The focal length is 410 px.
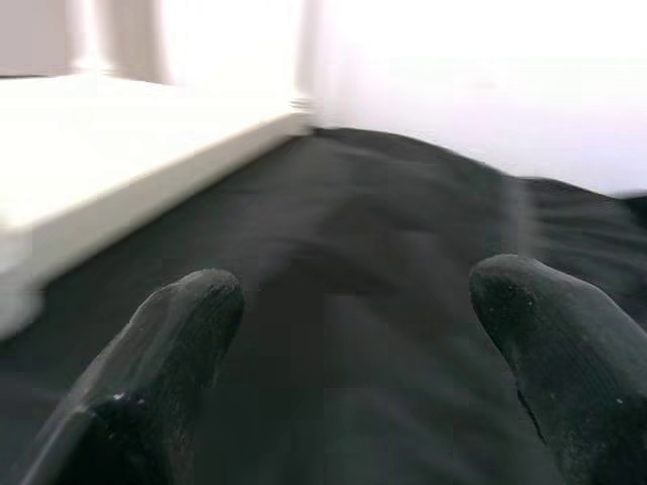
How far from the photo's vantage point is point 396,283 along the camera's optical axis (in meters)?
0.262

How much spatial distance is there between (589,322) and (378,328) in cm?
16.0

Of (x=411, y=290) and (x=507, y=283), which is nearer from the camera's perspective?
(x=507, y=283)

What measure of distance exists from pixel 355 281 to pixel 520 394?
0.576 feet

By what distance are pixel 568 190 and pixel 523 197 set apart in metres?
0.082

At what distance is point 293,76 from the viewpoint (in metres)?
0.566

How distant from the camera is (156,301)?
77 mm

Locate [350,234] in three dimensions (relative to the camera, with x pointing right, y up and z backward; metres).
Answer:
(0.019, 0.002, -0.307)

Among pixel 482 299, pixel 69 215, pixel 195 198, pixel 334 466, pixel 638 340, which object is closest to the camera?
pixel 638 340

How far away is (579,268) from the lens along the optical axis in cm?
31.7

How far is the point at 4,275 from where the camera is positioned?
0.192m

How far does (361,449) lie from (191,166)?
273 mm

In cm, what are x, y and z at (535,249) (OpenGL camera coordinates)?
(17.2, -1.0, -33.2)

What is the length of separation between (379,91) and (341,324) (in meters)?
0.439

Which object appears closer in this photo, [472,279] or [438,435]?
[472,279]

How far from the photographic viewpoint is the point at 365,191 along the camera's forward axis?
1.228 feet

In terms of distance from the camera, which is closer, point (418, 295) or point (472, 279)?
point (472, 279)

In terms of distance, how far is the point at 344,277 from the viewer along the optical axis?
0.855 ft

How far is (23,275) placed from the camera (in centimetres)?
20.6

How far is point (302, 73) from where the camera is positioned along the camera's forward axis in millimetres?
564

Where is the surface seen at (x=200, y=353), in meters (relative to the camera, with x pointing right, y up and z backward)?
(-0.023, -0.022, -0.075)

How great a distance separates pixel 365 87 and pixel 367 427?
0.504m

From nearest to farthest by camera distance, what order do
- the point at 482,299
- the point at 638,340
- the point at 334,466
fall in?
the point at 638,340 → the point at 482,299 → the point at 334,466
